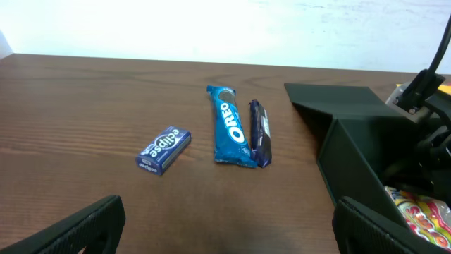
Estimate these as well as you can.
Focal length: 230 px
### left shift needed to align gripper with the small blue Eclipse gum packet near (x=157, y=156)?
Yes

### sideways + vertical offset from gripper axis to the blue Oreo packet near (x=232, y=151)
0.3 in right and 3.5 in down

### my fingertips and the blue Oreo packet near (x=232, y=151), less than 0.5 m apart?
Yes

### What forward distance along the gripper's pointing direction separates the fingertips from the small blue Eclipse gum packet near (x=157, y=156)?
Around 7.0 in

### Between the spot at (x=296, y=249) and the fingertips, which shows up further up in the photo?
The fingertips

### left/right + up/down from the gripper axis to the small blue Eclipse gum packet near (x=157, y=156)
3.6 in left and 3.6 in down

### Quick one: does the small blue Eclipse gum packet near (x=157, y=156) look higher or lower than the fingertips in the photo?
Higher

